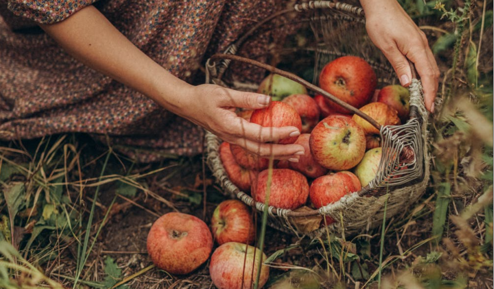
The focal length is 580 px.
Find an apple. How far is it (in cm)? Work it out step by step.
Position in the image: (179, 243)
Opposite edges: (146, 244), (212, 241)
Span in pixels = √((212 − 146)² + (244 − 241)²) = 66 px
Actual span ≈ 8.7 cm
Distance = focal length × actual span ÷ span in pixels = 580 × 8.7 ÷ 66 = 76.5 cm
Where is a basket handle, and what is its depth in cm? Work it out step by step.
Position in the image: (299, 81)
Opposite edges: (218, 53), (381, 125)
Span in pixels = √((381 − 218)² + (125 − 53)²) = 178 px
Actual span ≈ 20.6 cm
Distance = focal length × actual span ÷ span in pixels = 580 × 20.6 ÷ 178 = 67.1 cm
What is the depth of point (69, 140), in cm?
94.3
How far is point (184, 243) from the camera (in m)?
0.76
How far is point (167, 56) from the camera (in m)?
0.82
